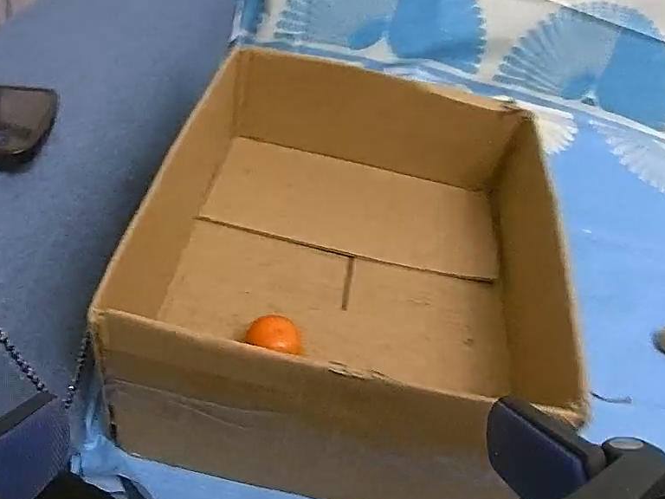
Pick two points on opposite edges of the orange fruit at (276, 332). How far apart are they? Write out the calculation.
Real size: about 3.6 cm
Endpoints: (249, 326), (301, 339)
Size in the image = sqrt((301 - 249)^2 + (339 - 326)^2) = 54 px
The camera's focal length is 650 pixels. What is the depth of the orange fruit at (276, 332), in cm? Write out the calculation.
Depth = focal length * real size / size in the image = 650 * 3.6 / 54 = 43.3 cm
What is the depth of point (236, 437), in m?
0.371
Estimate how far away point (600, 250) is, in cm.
61.2
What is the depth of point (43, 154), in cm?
39.5
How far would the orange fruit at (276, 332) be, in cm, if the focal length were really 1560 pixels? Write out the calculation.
Depth = focal length * real size / size in the image = 1560 * 3.6 / 54 = 104.0 cm
